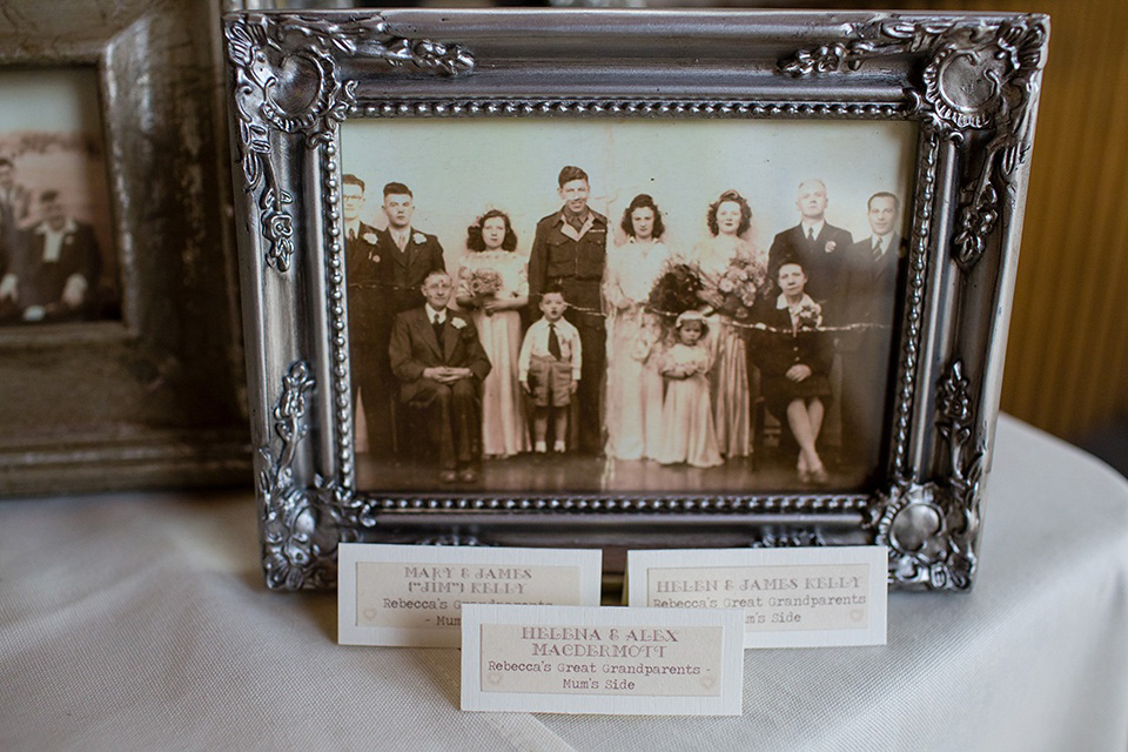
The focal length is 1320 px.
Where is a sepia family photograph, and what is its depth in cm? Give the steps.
Location: (623, 302)
Endpoints: (350, 311), (895, 297)
Size in the image = √((895 − 350)² + (311 − 297)²) = 545 px
Actual size ≈ 17.2 cm
Depth = focal length × actual size ÷ size in the image = 1320 × 17.2 ÷ 545 = 41.7 cm
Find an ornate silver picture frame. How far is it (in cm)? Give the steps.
Location: (618, 93)
Endpoints: (242, 263), (1018, 246)
Size in the image = √((1018 − 242)² + (263 − 246)²) = 776 px
Actual size ≈ 23.7 cm
Depth = focal length × actual size ÷ size in the image = 1320 × 23.7 ÷ 776 = 40.3 cm
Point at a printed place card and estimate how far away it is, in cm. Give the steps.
Location: (603, 660)
Endpoints: (462, 656), (742, 663)
Size in the image = √((742 − 462)² + (663 − 656)²) = 280 px
Actual size ≈ 8.2 cm
Depth = focal length × actual size ÷ size in the image = 1320 × 8.2 ÷ 280 = 38.7 cm
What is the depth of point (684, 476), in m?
0.43
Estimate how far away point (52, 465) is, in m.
0.48
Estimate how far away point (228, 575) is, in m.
0.45
